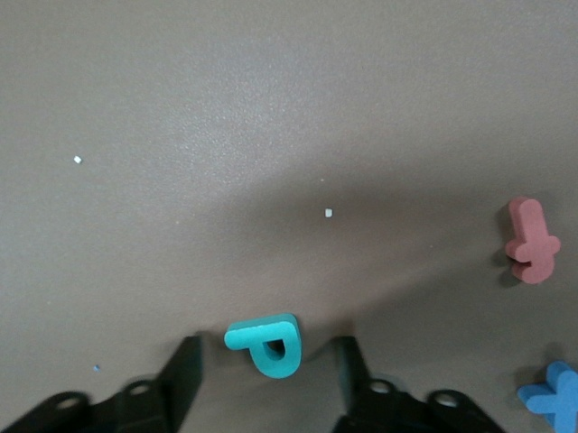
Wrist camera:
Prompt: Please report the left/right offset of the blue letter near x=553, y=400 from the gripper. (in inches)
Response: 4.6 in right

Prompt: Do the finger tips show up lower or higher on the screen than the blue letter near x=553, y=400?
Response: higher

